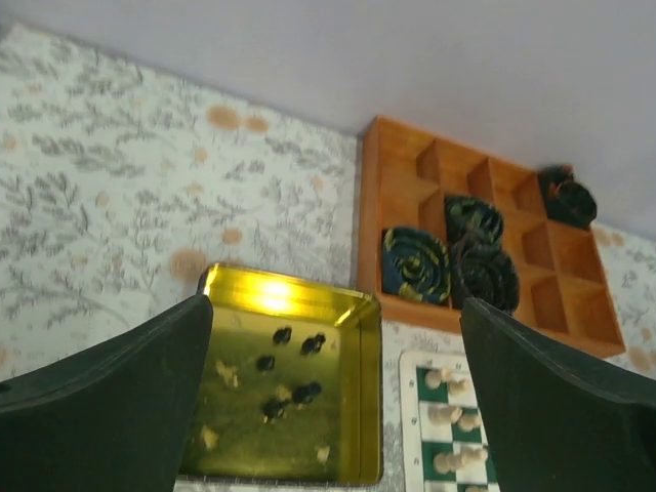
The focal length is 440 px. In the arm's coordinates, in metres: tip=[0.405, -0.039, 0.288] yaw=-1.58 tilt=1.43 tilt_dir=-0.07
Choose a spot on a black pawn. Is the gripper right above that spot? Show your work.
Black pawn: pixel (283, 333)
Where the gripper would land: (217, 428)
Gap right in the picture ≈ 0.049 m
Gap up in the picture ≈ 0.087 m
Picture right, in the arm's axes = (cos(yaw), sin(yaw)) = (cos(-1.58), sin(-1.58)) = (-0.009, -1.000)
Picture up, in the arm's axes = (-sin(yaw), cos(yaw)) = (1.000, -0.009)
Move = gap right × picture right + gap up × picture up = 0.049 × (-0.009, -1.000) + 0.087 × (1.000, -0.009) = (0.087, -0.050) m
New position = tip + move = (0.405, -0.039) + (0.087, -0.050) = (0.492, -0.089) m
Distance to move = √(0.087² + (-0.050)²) = 0.100 m
Lined up (within 0.02 m)? 0.100 ≥ 0.02, so no
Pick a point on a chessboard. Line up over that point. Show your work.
Chessboard: pixel (434, 436)
Where the gripper would land: (217, 428)
Gap right in the picture ≈ 0.214 m
Gap up in the picture ≈ 0.006 m
Picture right, in the arm's axes = (cos(yaw), sin(yaw)) = (cos(-1.58), sin(-1.58)) = (-0.009, -1.000)
Picture up, in the arm's axes = (-sin(yaw), cos(yaw)) = (1.000, -0.009)
Move = gap right × picture right + gap up × picture up = 0.214 × (-0.009, -1.000) + 0.006 × (1.000, -0.009) = (0.004, -0.214) m
New position = tip + move = (0.405, -0.039) + (0.004, -0.214) = (0.409, -0.253) m
Distance to move = √(0.004² + (-0.214)²) = 0.214 m
Lined up already (within 0.02 m)? 0.214 ≥ 0.02, so no
